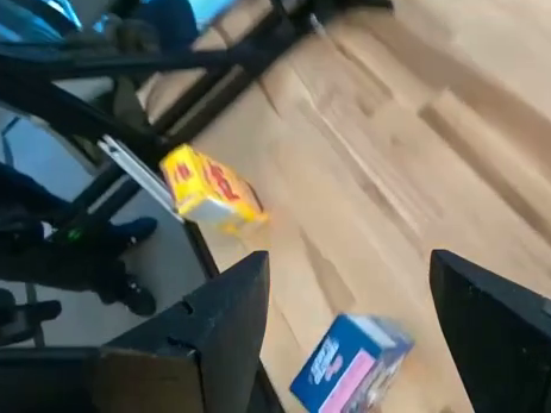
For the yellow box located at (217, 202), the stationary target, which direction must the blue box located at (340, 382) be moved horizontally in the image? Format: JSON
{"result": "left"}
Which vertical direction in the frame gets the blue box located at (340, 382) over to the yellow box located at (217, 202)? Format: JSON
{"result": "up"}
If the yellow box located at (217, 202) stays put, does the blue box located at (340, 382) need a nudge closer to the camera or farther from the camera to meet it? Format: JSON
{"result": "farther"}
